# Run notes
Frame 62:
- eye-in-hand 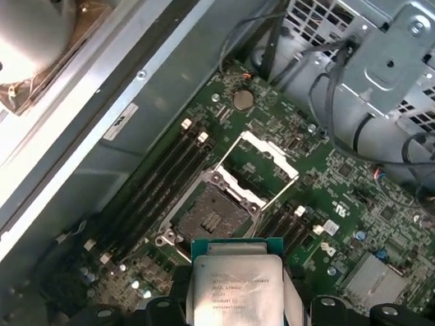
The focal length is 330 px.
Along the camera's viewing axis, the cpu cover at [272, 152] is 12.7 in out.
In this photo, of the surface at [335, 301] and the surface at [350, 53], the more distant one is the surface at [350, 53].
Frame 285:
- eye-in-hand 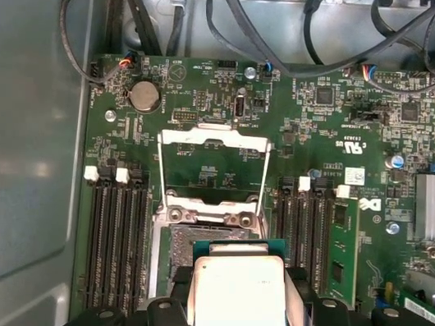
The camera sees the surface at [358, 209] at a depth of 7.2 in.
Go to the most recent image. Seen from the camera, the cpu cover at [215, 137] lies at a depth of 8.6 in.
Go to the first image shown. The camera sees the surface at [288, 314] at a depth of 5.5 in.
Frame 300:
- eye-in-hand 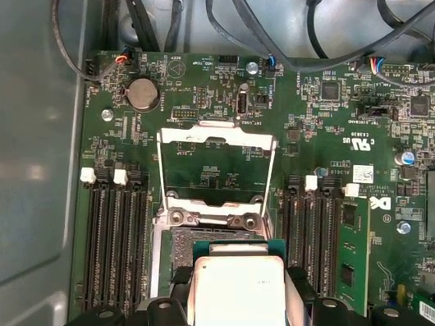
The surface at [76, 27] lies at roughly 8.0 in from the camera.
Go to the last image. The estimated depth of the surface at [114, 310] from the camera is 4.3 in.
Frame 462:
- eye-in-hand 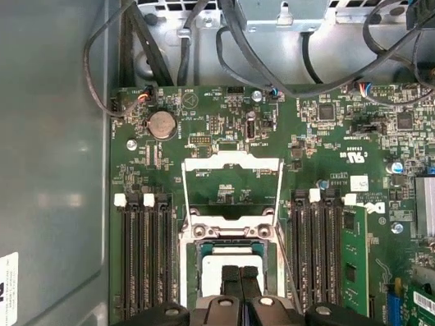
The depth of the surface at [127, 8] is 9.2 in.
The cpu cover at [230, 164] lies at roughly 9.5 in from the camera.
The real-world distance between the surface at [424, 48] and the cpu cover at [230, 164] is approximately 6.9 in.
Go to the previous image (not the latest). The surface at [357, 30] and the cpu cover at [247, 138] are 4.5 in apart.
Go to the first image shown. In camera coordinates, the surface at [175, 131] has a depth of 12.8 in.
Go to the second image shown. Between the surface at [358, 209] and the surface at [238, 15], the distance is 4.9 in.
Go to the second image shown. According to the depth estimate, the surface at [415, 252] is 8.4 in from the camera.
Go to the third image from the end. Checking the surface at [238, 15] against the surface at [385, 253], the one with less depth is the surface at [238, 15].
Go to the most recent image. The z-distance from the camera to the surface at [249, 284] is 5.5 in.
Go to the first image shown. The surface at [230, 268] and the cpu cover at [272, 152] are 7.2 in apart.
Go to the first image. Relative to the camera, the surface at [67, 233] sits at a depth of 11.5 in.
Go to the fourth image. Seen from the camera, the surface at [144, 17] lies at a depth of 10.2 in.
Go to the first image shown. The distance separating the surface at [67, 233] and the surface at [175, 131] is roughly 5.4 in.
